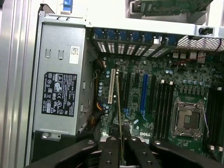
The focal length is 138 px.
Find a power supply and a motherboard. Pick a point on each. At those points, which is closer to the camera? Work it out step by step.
Power supply: at (59, 94), depth ≈ 20.8 cm
Motherboard: at (140, 70), depth ≈ 34.8 cm
Comparison: 20.8 < 34.8
Answer: power supply
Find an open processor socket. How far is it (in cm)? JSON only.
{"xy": [187, 119], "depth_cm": 34.3}
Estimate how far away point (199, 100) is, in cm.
34.2
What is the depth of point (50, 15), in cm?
20.5
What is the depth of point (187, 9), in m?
0.309
